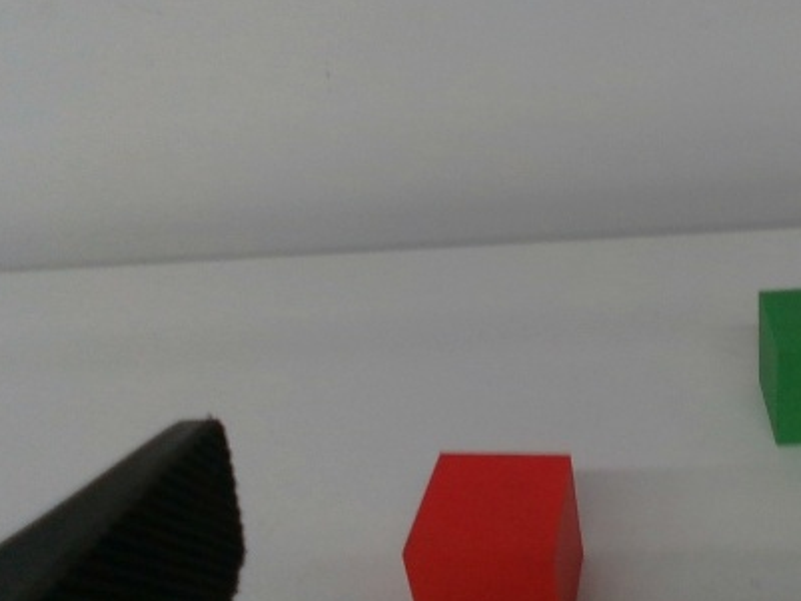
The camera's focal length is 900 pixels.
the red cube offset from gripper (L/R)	0.016 metres left
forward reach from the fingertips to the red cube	0.134 metres
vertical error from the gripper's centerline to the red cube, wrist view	0.105 metres down
